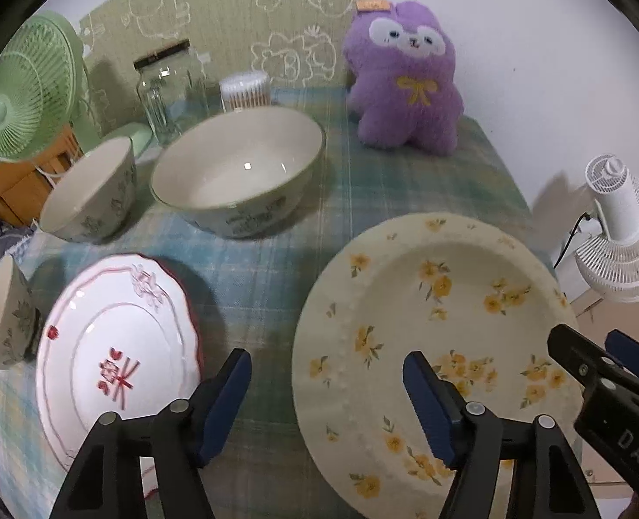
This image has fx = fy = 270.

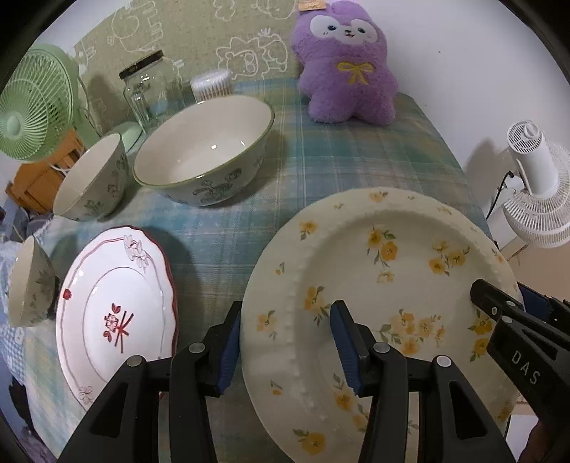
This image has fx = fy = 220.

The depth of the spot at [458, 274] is 13.0cm.
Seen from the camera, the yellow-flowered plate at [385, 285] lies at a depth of 13.7cm.
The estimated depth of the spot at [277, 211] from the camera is 18.7cm.
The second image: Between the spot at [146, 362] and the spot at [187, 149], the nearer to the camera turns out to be the spot at [146, 362].
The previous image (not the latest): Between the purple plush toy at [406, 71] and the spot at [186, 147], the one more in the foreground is the spot at [186, 147].
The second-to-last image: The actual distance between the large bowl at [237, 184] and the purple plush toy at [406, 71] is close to 20.4cm.
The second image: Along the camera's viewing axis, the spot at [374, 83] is 19.2cm out.
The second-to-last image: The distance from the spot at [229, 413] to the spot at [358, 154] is 26.0cm.
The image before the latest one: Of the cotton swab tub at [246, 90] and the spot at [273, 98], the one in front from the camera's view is the cotton swab tub at [246, 90].
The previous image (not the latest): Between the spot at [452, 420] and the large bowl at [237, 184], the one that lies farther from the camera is the large bowl at [237, 184].
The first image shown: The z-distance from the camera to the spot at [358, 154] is 26.5cm.
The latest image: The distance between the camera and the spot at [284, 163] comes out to 21.4cm.
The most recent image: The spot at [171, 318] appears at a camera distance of 11.9cm.
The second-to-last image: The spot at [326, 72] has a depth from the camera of 32.9cm.
